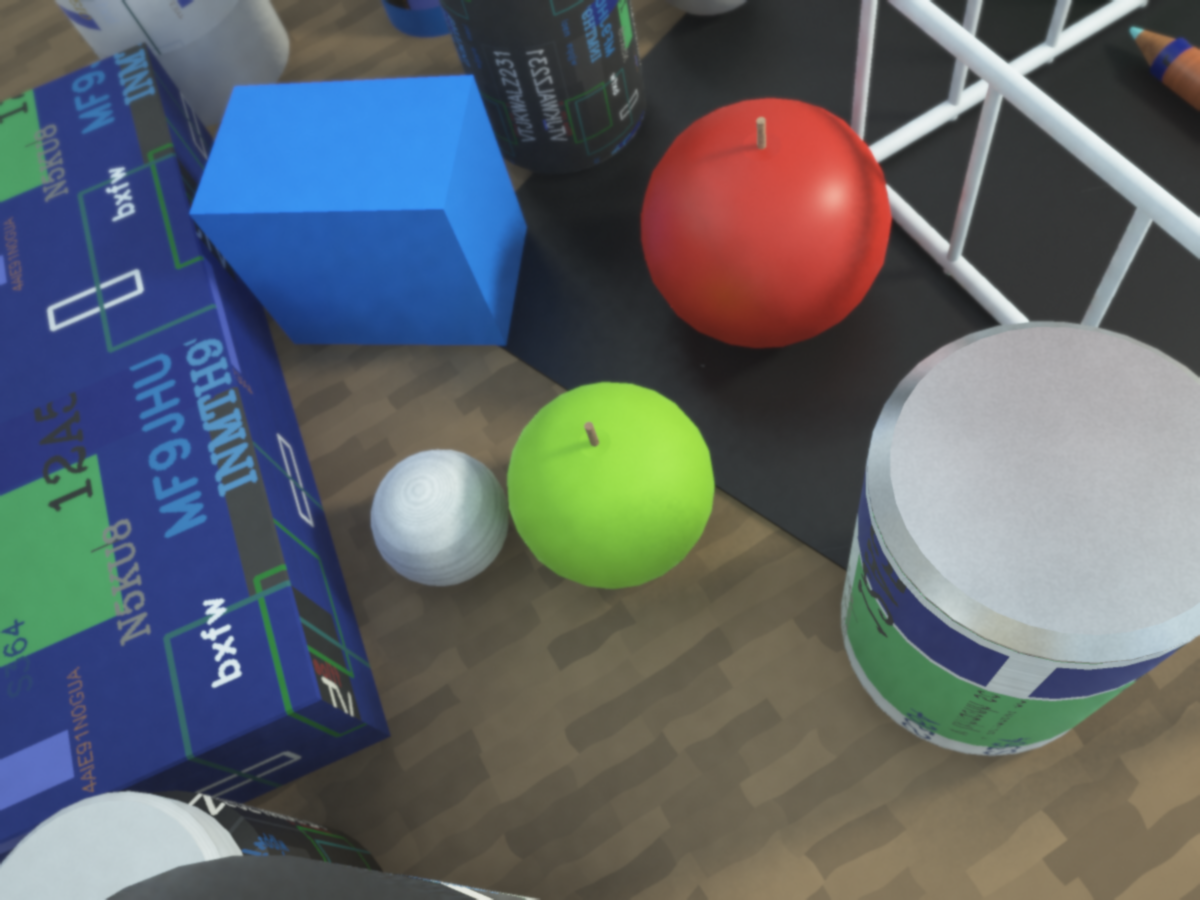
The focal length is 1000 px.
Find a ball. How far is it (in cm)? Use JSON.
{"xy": [439, 517], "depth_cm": 29.2}
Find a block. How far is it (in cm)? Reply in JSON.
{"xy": [367, 210], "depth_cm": 29.9}
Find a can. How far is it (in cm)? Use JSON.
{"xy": [1025, 534], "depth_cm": 19.0}
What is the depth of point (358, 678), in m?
0.300
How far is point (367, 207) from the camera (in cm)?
30.0
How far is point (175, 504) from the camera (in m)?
0.293
